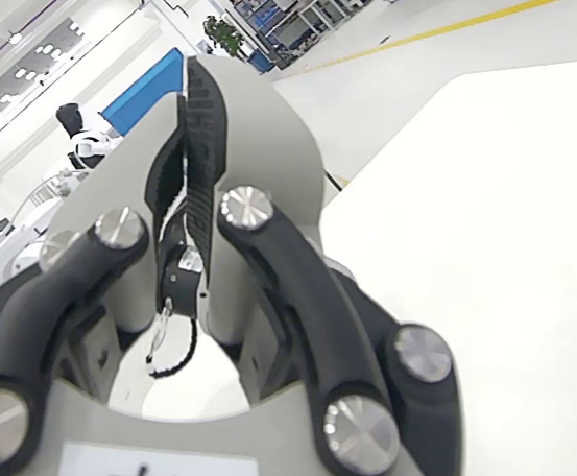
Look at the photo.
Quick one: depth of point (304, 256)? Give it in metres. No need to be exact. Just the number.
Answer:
0.09
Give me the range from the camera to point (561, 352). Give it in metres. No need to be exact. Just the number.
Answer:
0.32
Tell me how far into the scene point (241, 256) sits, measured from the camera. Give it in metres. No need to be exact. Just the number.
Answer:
0.09
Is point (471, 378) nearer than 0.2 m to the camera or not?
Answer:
No.
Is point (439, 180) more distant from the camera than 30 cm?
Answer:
Yes.
